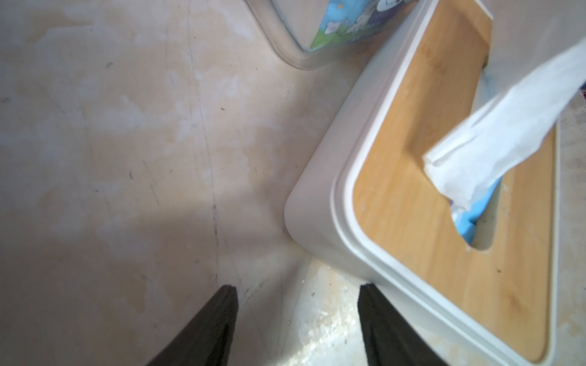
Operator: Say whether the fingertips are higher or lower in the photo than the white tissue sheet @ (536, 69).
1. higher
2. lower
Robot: 2. lower
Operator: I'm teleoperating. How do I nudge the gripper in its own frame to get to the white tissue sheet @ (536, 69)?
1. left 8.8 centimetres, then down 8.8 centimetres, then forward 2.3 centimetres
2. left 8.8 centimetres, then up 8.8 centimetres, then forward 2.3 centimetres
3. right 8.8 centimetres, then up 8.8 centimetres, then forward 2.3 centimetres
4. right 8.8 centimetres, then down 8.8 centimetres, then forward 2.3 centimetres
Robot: 3. right 8.8 centimetres, then up 8.8 centimetres, then forward 2.3 centimetres
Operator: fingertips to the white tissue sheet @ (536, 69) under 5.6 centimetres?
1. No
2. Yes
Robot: 1. No
